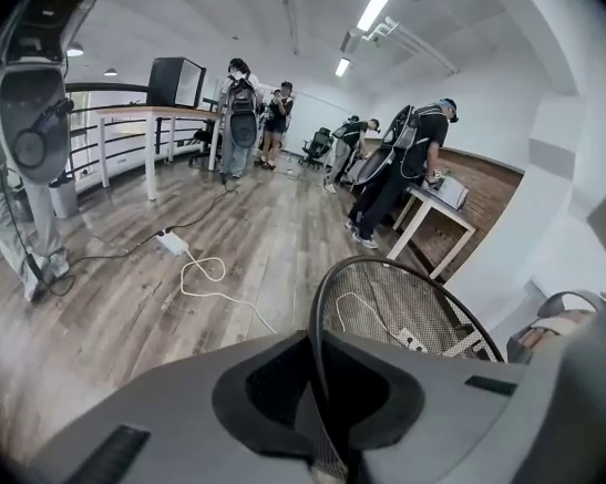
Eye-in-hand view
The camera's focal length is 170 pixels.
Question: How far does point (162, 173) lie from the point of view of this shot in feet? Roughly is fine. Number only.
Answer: 5

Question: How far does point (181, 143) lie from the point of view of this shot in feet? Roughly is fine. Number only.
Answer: 8

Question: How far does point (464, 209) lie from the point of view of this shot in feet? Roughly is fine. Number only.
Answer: 5

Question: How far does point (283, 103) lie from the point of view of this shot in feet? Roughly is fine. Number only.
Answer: 8

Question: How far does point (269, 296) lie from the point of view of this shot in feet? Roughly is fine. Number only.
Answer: 3

